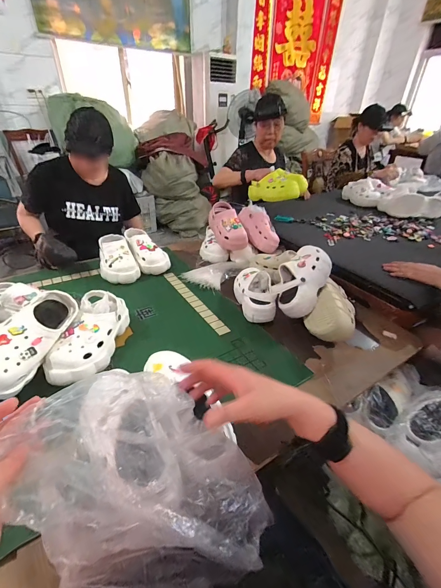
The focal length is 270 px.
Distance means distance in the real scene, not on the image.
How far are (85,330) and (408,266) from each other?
3.284ft

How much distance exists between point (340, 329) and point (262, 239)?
588mm

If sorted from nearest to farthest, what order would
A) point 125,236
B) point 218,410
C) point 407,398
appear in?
1. point 218,410
2. point 407,398
3. point 125,236

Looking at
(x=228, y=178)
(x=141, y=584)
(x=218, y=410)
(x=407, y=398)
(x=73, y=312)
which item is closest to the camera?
(x=218, y=410)

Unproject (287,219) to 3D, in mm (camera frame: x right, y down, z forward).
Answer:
(339, -376, 1382)

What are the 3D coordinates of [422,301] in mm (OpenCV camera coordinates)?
(714, 25, 971)

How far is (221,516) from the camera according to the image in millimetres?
343

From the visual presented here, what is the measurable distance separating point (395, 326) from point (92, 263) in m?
1.09

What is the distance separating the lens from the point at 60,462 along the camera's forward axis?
0.30 meters

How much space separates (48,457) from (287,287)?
2.217ft

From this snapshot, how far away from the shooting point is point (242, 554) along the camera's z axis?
1.167ft

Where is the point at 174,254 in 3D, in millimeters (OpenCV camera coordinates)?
(-201, -174, 1201)

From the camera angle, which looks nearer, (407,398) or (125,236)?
(407,398)

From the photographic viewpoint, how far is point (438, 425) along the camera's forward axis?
559 millimetres

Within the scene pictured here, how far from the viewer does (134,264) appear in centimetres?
100.1

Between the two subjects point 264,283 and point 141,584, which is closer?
point 141,584

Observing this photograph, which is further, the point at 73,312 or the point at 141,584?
the point at 73,312

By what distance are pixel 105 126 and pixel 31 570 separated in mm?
1284

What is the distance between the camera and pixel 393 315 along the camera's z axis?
2.909ft

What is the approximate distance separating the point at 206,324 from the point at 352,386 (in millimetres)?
418

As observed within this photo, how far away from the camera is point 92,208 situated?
50.89 inches

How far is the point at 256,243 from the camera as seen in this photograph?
1174 millimetres

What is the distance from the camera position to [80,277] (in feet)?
3.39
